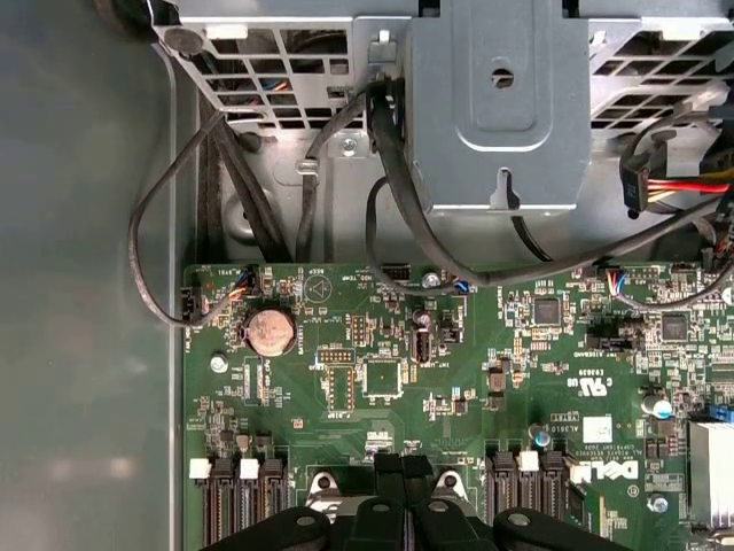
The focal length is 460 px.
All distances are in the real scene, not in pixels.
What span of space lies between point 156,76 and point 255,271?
88mm

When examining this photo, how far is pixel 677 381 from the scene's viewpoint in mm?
202

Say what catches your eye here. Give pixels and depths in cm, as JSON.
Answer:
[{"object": "grey metal drive cage", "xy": [499, 103], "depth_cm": 12.2}, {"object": "green motherboard", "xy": [345, 392], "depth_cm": 20.1}, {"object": "round coin battery", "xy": [270, 328], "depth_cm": 19.5}]

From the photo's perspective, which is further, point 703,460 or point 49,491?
point 703,460

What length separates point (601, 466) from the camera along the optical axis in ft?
0.66

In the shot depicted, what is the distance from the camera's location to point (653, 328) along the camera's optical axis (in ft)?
0.66

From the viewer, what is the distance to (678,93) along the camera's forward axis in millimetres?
171

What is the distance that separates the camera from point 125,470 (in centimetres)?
15.8

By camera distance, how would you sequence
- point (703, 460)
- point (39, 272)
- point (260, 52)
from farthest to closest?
point (703, 460) → point (260, 52) → point (39, 272)

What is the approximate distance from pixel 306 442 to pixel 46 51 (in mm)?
166

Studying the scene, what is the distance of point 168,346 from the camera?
0.19m

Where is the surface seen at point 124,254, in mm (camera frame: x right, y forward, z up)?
(-85, 158, 10)

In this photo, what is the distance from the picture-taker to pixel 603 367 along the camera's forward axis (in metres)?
0.20

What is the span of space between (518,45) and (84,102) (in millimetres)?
128

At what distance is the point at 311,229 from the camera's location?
8.58 inches

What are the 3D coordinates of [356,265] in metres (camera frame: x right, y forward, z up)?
(-0.005, 0.202, 0.007)

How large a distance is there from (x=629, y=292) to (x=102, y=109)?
0.22 metres
